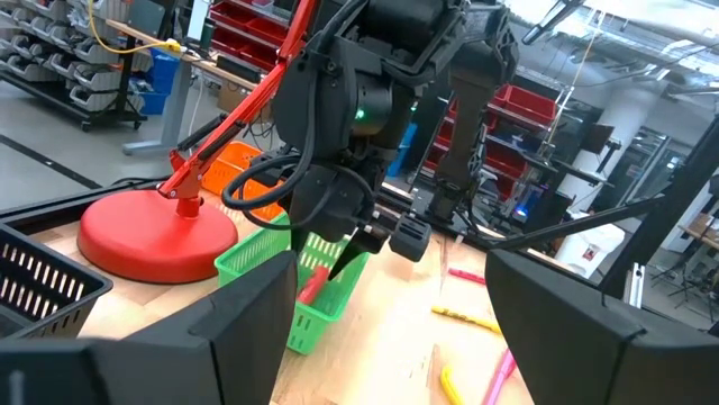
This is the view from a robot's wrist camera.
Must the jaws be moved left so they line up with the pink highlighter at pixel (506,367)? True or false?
False.

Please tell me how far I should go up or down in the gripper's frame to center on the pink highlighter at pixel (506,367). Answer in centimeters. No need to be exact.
26 cm down.

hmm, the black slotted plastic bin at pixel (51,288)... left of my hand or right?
Left.

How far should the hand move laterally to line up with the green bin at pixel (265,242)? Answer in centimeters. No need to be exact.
11 cm left.

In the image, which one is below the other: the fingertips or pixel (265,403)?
Pixel (265,403).

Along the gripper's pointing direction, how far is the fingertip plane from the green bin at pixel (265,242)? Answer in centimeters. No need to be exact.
Approximately 25 cm.

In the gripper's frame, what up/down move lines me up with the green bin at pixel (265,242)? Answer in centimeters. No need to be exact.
11 cm down.

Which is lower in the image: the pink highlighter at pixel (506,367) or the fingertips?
The pink highlighter at pixel (506,367).

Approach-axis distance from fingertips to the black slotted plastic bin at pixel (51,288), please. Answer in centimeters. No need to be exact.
Approximately 12 cm.

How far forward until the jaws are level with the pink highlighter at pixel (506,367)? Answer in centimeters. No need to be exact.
Approximately 23 cm.

